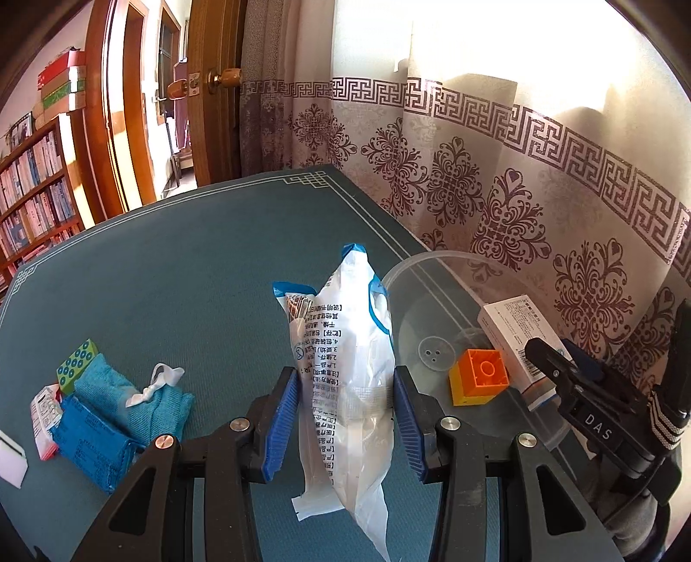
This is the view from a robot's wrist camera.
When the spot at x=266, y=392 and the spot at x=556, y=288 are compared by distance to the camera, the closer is the spot at x=266, y=392.
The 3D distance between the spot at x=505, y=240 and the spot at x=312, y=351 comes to 26.4 cm.
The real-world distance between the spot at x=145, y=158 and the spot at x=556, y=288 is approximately 269.9 cm.
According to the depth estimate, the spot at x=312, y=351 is 10.4 cm from the camera.
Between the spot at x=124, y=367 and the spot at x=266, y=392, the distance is 14.6 cm.
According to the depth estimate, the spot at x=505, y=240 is 25.9 cm from the camera.
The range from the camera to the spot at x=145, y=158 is 155.2 cm.
